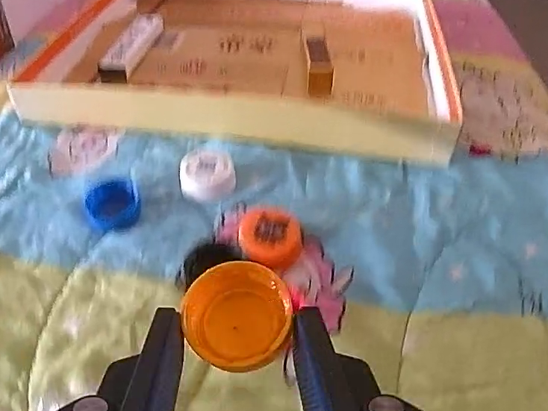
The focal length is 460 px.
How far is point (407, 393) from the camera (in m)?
0.168
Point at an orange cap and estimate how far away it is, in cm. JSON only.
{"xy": [238, 309], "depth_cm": 12.1}
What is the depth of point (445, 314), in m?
0.191
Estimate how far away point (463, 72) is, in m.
0.327
